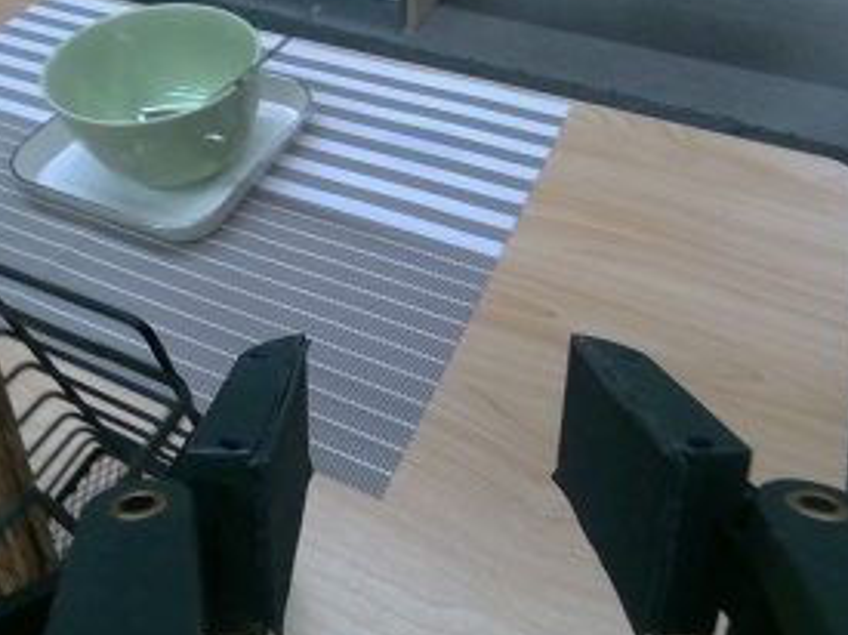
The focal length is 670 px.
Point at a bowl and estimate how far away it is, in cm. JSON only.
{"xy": [149, 103], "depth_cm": 42.8}
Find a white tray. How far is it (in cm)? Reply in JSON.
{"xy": [63, 174], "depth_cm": 41.5}
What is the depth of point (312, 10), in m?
1.672
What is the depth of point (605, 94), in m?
1.409
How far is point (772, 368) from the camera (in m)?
0.313
